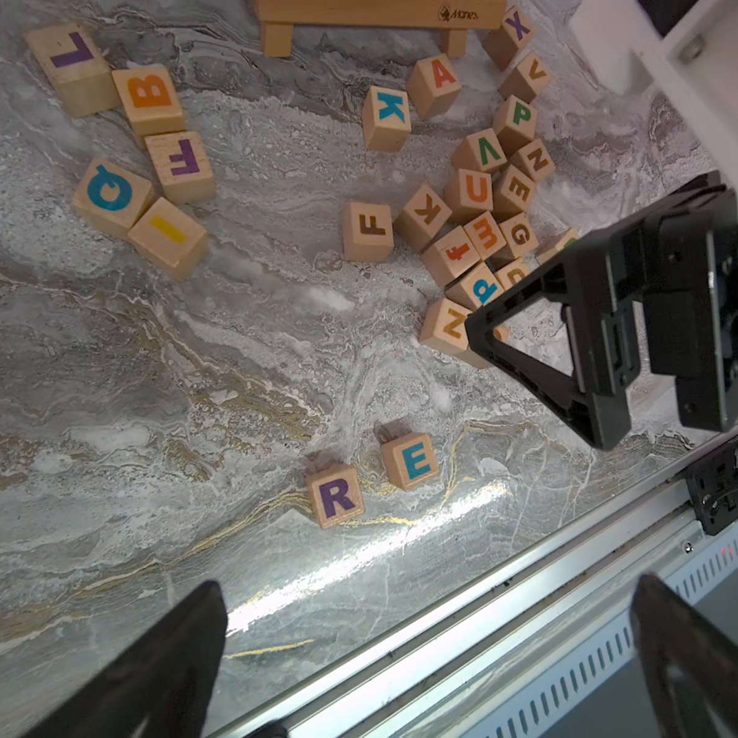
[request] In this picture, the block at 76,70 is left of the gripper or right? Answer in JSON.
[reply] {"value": "left"}
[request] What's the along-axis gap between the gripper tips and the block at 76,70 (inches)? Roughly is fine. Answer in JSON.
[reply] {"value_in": 8}
